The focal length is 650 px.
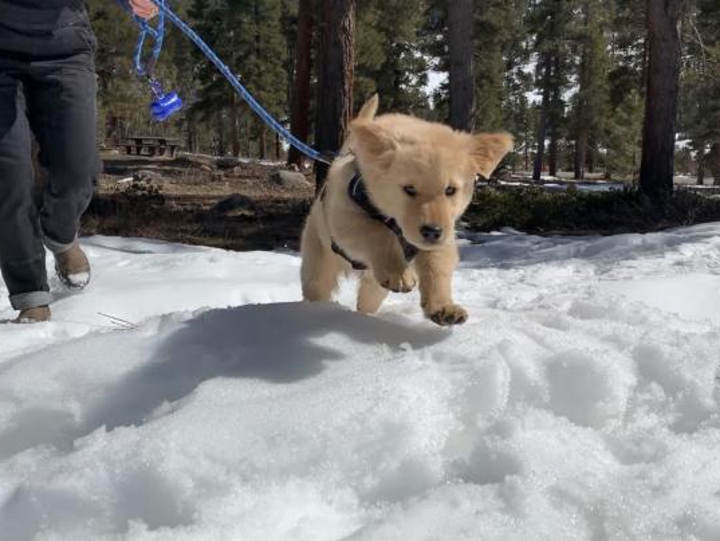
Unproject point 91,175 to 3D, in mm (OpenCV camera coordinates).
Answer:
(-1299, -461, 3158)

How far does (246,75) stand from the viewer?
32.3 metres

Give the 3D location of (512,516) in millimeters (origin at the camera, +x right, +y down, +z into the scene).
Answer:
(319, 511, 1343)

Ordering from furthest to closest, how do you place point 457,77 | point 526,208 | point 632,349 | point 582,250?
point 457,77 > point 526,208 > point 582,250 > point 632,349

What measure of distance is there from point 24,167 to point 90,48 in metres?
0.67

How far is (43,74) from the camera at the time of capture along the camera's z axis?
9.56 ft

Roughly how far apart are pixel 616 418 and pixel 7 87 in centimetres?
277

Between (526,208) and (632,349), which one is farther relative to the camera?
(526,208)

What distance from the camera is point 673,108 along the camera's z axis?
8.64 metres

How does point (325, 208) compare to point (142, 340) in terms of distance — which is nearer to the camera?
point (142, 340)

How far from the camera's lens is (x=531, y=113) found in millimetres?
42959

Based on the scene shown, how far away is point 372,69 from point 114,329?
2264 centimetres

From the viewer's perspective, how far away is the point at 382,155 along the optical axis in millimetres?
2397

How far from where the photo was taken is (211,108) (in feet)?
114

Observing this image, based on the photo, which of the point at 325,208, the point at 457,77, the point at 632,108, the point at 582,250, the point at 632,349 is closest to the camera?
the point at 632,349

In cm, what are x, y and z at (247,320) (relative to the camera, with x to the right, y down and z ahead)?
(-42, 18, 242)

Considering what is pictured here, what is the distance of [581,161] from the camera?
116 feet

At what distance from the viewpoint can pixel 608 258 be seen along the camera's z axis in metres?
4.88

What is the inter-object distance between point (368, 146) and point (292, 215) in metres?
6.11

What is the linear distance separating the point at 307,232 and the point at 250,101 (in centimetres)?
124

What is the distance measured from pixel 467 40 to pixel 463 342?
9.09 meters

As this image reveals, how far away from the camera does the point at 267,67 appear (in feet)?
107

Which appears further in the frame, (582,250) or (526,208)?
(526,208)
